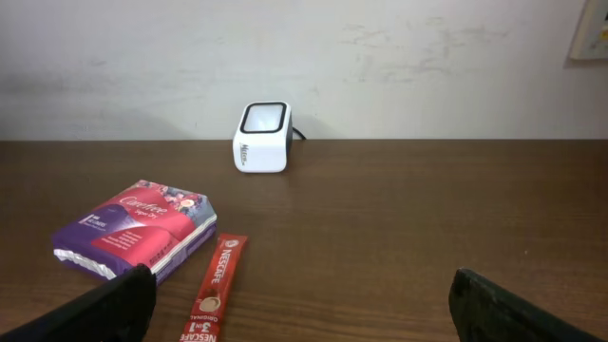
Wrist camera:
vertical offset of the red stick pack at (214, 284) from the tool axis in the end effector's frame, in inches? 6.3 inches down
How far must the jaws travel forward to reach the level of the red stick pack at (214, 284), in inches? 6.3 inches
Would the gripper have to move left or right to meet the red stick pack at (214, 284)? Left
